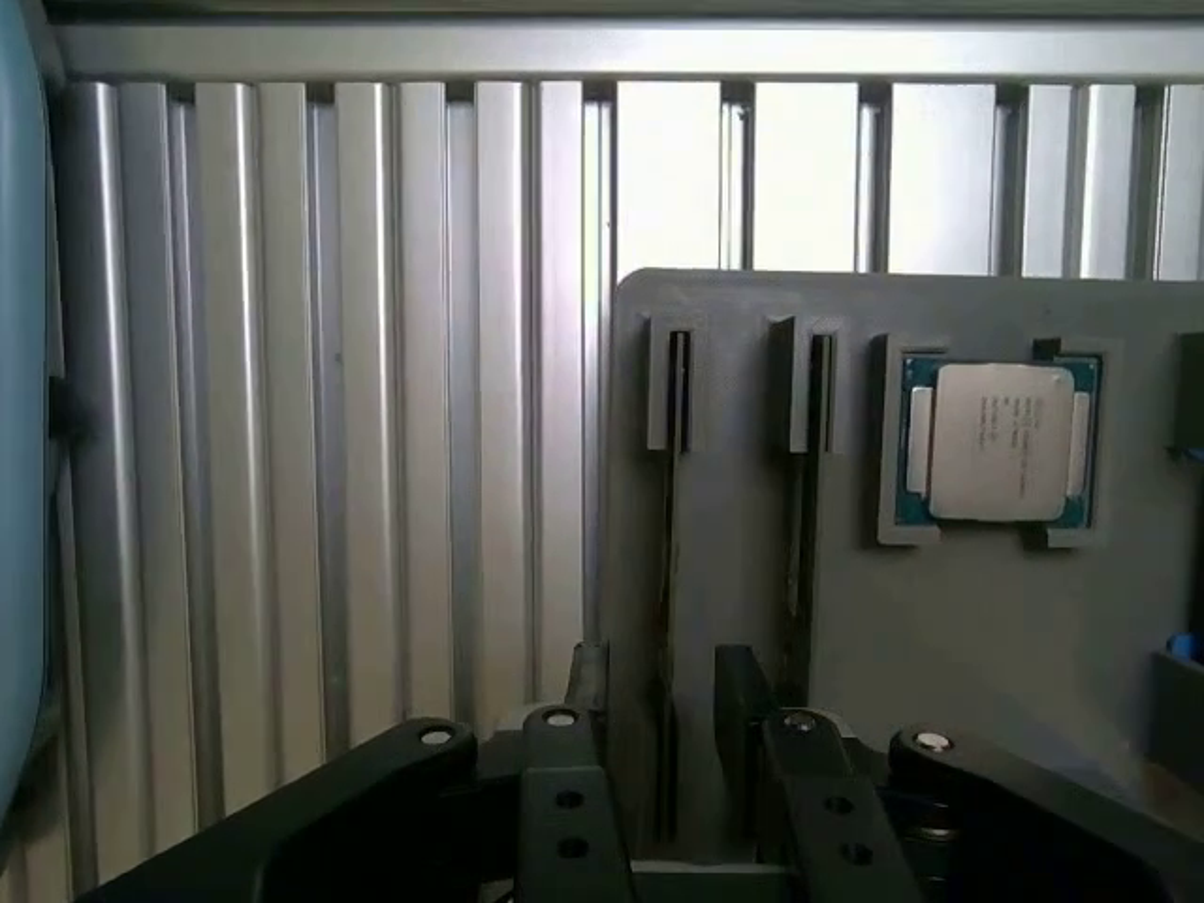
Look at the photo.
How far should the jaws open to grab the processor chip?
~0.039 meters
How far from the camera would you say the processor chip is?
~0.197 meters
